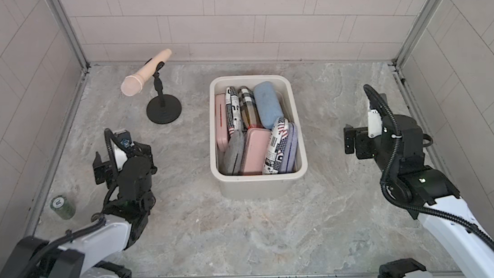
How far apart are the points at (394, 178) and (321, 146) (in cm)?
42.3
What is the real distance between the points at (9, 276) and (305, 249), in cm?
63.0
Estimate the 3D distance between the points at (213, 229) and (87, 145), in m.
0.451
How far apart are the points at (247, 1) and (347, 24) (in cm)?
36.2
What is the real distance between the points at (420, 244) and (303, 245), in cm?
28.9
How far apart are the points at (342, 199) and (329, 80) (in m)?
0.433
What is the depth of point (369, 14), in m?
1.117
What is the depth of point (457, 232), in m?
0.488
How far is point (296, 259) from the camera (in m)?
0.803
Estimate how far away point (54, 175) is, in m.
0.937
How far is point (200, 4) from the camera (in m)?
1.076
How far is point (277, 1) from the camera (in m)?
1.072
